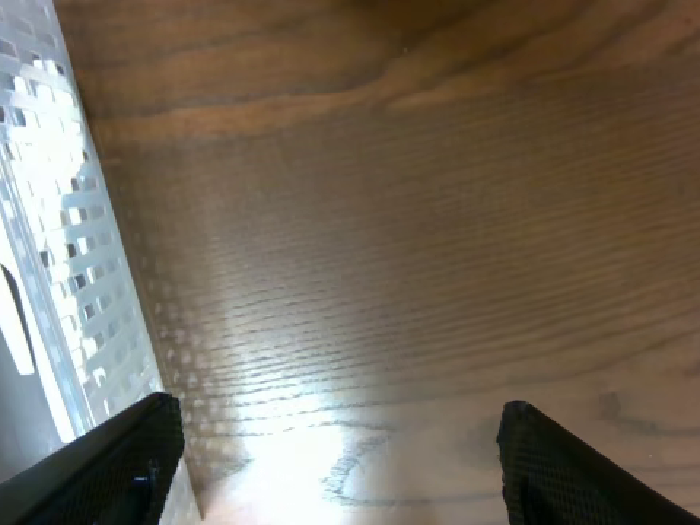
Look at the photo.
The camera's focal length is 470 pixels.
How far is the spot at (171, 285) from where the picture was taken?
255 mm
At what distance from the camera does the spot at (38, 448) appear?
268 mm
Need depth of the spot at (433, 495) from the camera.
289 mm
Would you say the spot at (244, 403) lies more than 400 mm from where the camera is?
No
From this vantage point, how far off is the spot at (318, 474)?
282 mm
